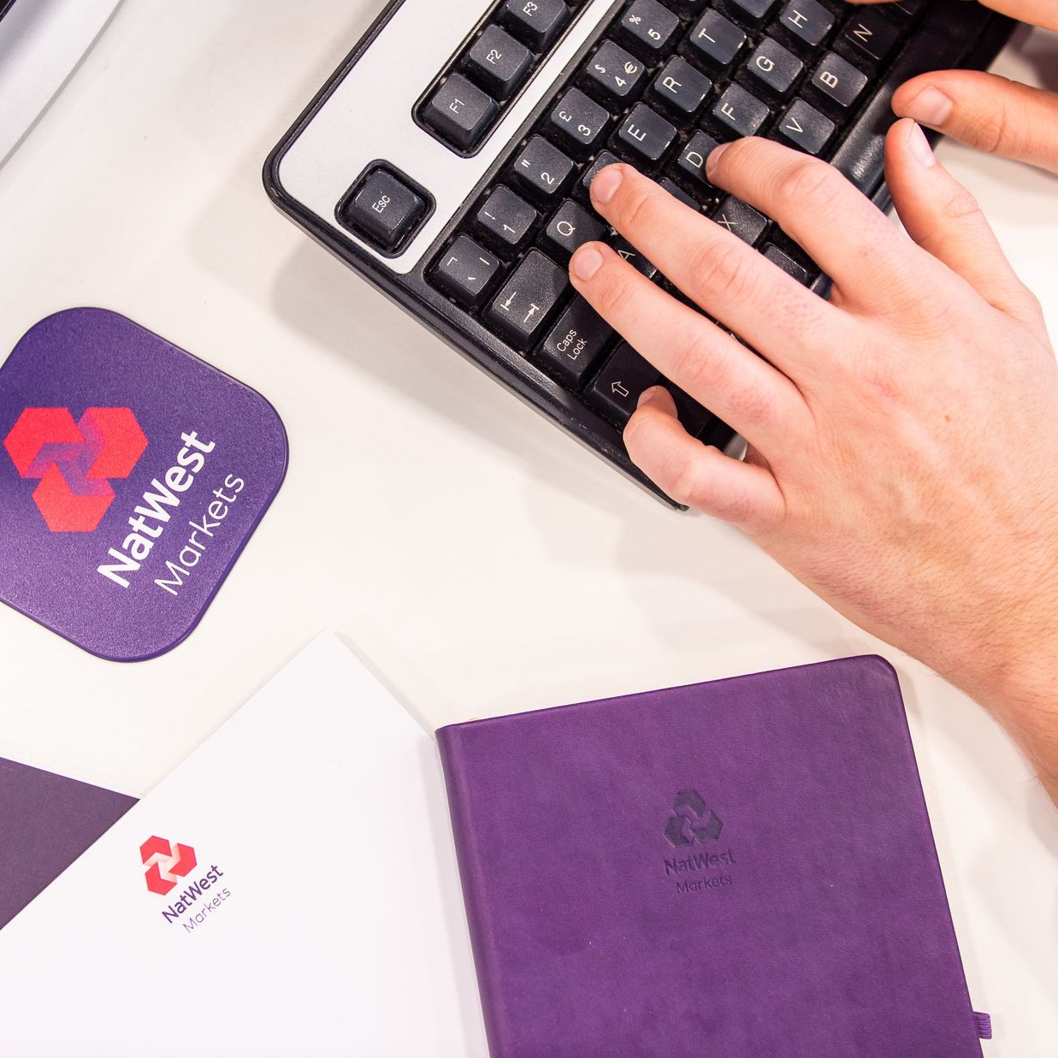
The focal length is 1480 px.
Report the point-to-point distance between the purple coaster at (104,483) and the black keyboard key at (907,67).
about 11.6 inches
What's the range from the camera to the purple coaster?
about 18.5 inches
